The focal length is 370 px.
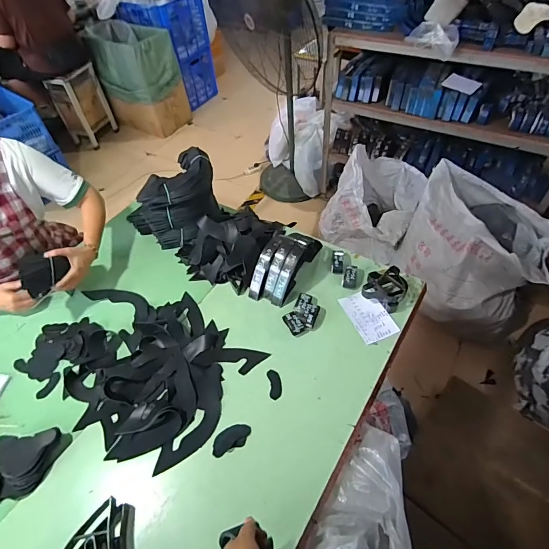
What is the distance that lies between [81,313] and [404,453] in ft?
3.143

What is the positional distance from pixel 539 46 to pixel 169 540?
176.5 centimetres

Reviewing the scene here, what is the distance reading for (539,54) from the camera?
4.065 feet

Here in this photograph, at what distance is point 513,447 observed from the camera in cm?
133.4

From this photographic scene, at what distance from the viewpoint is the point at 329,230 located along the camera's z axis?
184.8cm

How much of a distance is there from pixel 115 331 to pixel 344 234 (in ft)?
4.054

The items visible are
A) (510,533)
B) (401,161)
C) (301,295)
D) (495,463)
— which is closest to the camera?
(301,295)

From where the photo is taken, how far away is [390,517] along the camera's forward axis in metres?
0.769

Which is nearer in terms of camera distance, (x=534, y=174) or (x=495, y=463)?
(x=495, y=463)

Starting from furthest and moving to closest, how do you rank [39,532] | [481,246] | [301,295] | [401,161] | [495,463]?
[401,161]
[481,246]
[495,463]
[301,295]
[39,532]

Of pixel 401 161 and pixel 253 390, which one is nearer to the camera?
pixel 253 390

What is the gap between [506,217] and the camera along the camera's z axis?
1650mm

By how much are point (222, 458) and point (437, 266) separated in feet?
3.983

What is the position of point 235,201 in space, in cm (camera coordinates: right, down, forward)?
(-27.7, -52.2, 261.6)

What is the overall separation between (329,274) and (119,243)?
0.711 metres

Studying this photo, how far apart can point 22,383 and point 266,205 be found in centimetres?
180.8

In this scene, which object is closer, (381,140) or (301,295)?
(301,295)

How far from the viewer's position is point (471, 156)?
5.663ft

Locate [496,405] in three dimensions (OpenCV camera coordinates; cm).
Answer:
(88.6, 52.4, 146.5)

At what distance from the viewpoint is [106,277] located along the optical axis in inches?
44.76

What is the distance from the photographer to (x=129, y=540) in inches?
27.58

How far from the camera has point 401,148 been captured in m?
1.839

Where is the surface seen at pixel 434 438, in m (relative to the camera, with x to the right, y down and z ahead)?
(0.616, 0.630, 1.407)
